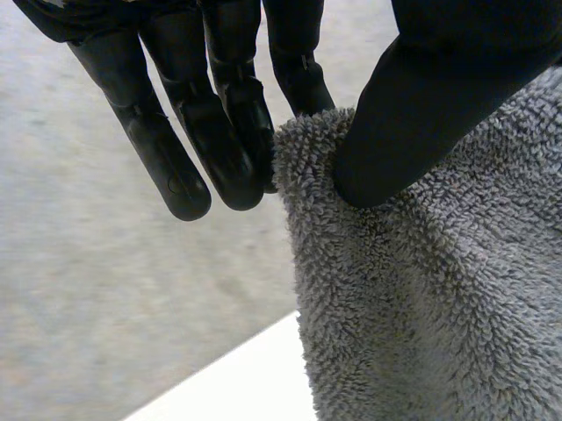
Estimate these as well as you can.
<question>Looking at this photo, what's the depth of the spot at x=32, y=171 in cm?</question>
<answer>~53.5 cm</answer>
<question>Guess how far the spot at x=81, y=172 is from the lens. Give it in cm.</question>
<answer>~56.1 cm</answer>
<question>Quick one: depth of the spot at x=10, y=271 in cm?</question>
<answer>~51.2 cm</answer>
